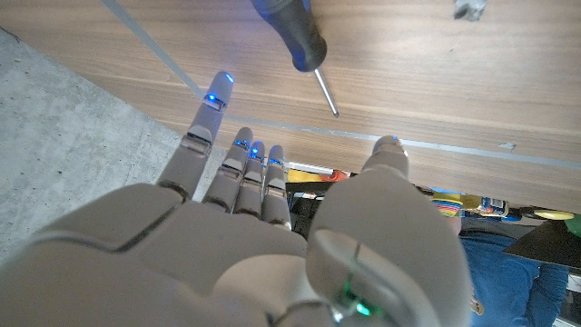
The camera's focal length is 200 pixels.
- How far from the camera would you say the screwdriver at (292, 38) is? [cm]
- The screwdriver at (292, 38) sits 13.7 cm from the camera.
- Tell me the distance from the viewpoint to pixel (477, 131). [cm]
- In this image, the depth of pixel (477, 131) is roughly 23.4 cm.
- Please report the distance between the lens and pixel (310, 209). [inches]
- Measured from the camera, pixel (310, 209) is 38.5 in away.
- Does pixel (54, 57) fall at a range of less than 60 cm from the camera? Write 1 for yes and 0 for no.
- 1
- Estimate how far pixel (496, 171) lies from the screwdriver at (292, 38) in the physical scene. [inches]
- Taking depth into account, the screwdriver at (292, 38) and pixel (496, 171) are 15.7 in apart.
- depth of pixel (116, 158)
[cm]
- Pixel (116, 158) is at a depth of 42.1 cm.
